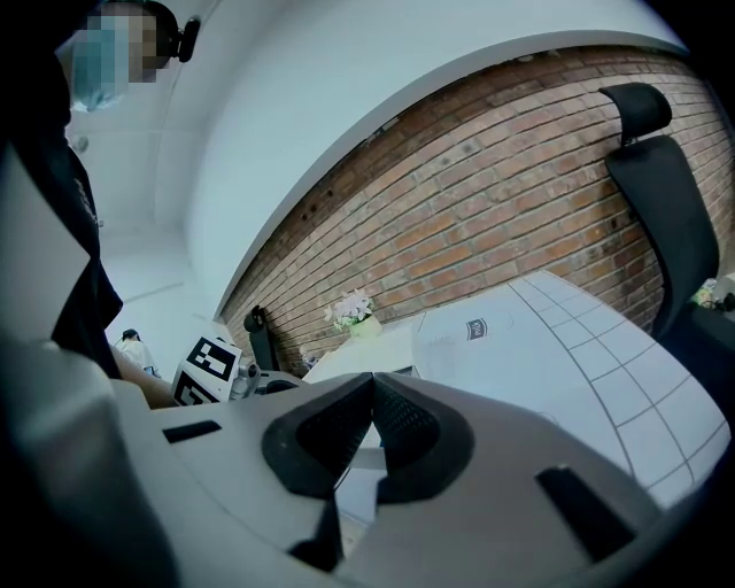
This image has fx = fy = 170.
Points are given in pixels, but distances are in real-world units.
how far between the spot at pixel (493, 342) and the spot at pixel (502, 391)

12.3 centimeters

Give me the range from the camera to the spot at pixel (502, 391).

18.6 centimeters

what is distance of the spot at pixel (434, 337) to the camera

43.9 centimeters

